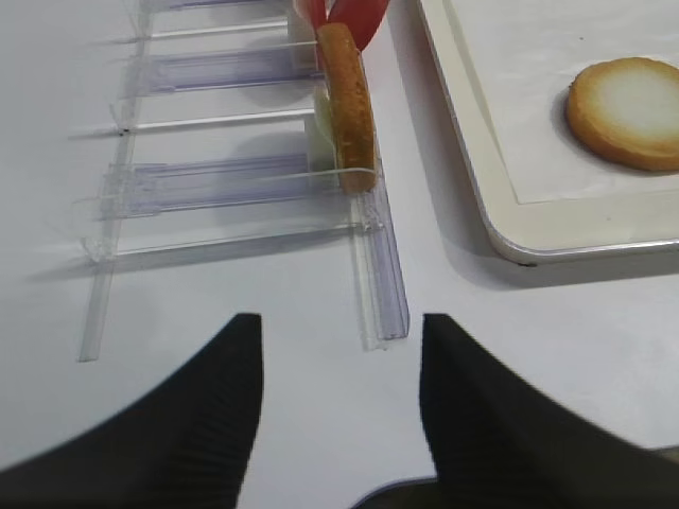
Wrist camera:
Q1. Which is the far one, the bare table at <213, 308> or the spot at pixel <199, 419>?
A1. The bare table at <213, 308>.

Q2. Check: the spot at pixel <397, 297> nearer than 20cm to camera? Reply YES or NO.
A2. NO

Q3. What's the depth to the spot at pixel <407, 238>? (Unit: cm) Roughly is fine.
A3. Approximately 33cm.

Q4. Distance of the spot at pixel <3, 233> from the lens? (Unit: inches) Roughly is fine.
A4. Close to 13in.

